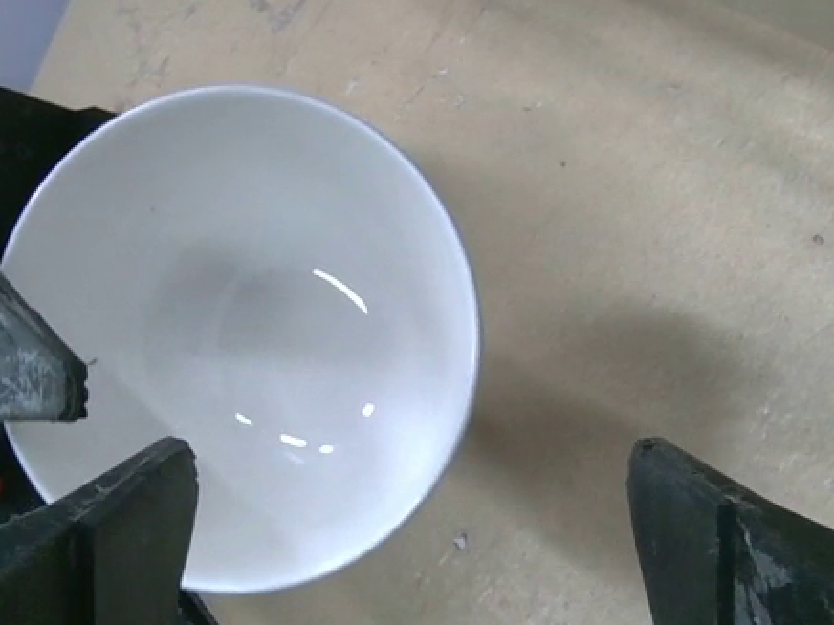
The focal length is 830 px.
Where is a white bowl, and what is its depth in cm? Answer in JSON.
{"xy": [240, 258], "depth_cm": 22.1}
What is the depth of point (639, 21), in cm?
27.3
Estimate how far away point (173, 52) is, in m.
0.501
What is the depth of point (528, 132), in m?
0.293
